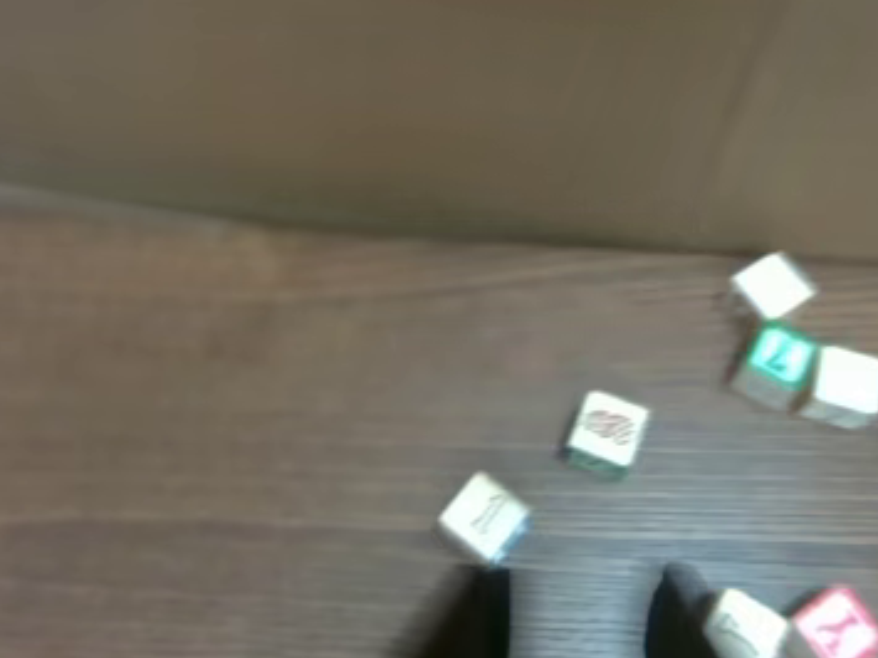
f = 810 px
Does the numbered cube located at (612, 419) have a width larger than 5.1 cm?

No.

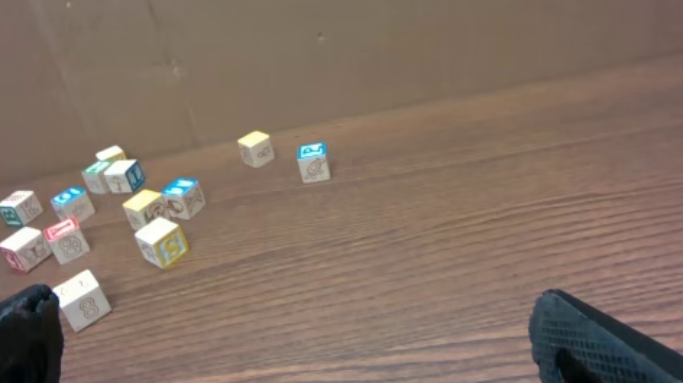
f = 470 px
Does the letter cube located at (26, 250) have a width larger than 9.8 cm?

No.

